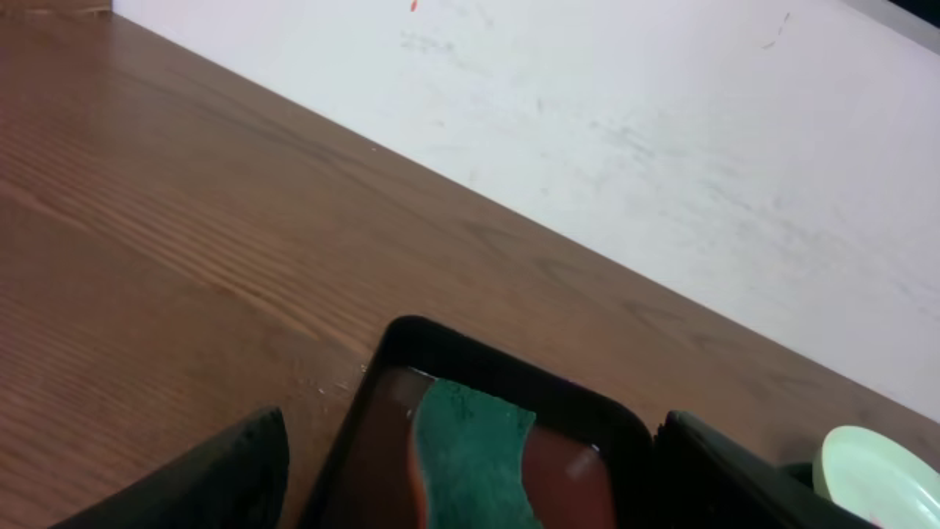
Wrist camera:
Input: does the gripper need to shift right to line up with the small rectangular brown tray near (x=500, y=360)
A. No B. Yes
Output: B
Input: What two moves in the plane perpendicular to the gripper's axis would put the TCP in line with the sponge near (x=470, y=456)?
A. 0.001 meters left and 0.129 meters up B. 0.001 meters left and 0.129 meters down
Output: B
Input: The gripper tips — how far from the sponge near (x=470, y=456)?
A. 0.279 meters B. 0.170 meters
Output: B
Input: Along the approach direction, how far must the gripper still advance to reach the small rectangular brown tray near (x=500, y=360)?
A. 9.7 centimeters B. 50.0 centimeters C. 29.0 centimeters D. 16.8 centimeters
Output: D
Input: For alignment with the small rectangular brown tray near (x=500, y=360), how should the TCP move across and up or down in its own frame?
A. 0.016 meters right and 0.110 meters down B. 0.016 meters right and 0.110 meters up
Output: A
